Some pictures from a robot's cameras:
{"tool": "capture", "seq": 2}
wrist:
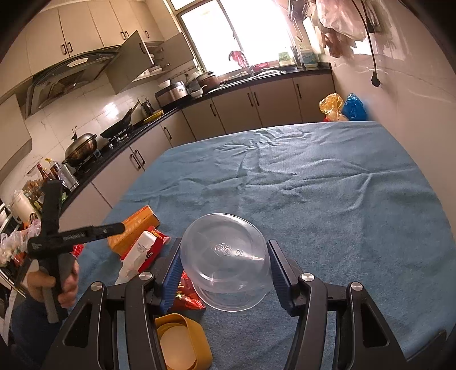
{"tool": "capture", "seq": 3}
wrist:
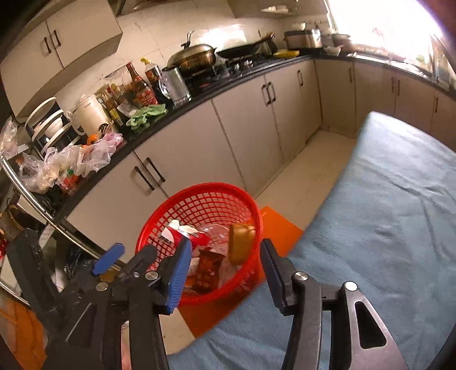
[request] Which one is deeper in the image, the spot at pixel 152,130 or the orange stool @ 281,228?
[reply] The spot at pixel 152,130.
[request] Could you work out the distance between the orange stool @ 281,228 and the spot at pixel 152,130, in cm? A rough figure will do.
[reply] 54cm.
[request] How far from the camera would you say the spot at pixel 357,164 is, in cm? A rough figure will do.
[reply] 22cm.
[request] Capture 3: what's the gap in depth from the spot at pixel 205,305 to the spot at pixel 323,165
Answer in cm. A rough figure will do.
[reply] 87cm.
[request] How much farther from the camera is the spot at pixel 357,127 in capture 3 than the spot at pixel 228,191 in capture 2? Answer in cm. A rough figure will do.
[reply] 85cm.
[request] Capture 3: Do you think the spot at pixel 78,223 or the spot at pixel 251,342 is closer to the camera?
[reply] The spot at pixel 251,342.
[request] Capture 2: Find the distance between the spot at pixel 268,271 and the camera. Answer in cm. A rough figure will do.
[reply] 10cm.
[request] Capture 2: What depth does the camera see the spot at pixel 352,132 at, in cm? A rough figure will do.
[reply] 30cm.
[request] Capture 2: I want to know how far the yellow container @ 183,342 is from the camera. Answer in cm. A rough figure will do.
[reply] 13cm.
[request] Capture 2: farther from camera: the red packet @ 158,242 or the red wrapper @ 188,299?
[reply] The red packet.
